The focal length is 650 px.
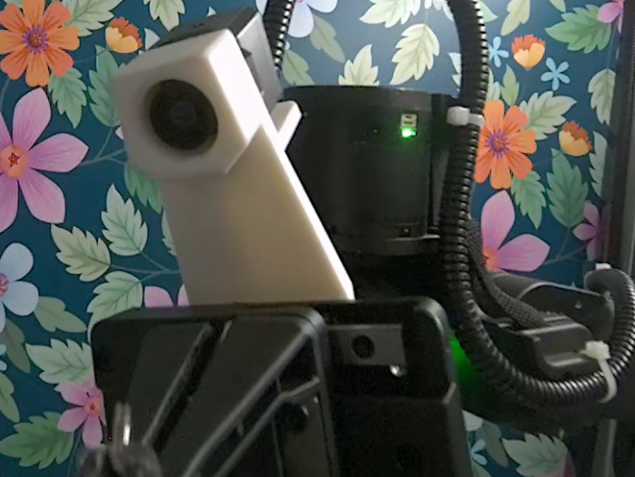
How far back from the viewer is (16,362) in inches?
23.49

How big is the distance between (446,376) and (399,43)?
0.566m

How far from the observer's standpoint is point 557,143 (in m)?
0.772

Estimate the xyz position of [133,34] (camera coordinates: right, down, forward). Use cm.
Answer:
(-18.1, -18.8, 60.5)

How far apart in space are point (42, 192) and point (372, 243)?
17.73 inches

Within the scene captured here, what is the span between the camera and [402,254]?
24.2 centimetres

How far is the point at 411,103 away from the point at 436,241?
46mm

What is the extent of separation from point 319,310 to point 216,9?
0.509m

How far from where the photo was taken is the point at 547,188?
773mm

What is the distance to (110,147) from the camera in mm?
610

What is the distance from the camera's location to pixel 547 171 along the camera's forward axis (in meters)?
0.771

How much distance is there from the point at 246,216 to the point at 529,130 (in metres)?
0.632

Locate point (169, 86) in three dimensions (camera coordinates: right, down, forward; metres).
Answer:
(-0.038, -0.036, 0.160)

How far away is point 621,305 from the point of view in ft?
1.247

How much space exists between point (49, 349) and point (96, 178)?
161 mm

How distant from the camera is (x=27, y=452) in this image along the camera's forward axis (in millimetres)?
609

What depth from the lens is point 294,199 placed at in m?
0.181

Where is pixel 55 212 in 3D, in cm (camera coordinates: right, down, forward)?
(-25.4, -2.0, 59.6)
